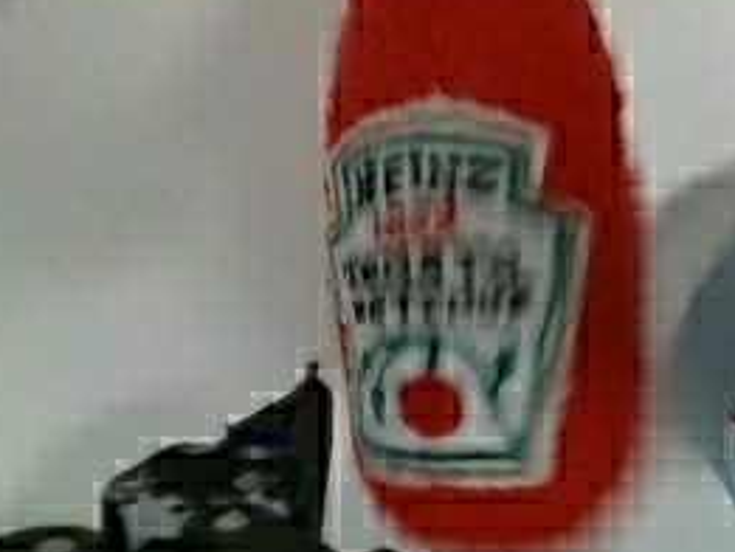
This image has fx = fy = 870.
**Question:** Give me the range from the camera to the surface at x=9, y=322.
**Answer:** 0.226 m

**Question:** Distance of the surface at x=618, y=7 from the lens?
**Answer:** 0.229 m

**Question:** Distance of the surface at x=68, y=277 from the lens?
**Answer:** 0.227 m

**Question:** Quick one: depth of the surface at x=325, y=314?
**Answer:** 0.226 m

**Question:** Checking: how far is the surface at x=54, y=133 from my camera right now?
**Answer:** 0.228 m

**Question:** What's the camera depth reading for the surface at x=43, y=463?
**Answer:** 0.219 m

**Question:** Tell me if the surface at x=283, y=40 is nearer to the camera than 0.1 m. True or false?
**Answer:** False

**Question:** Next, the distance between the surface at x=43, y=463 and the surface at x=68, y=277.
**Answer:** 0.047 m

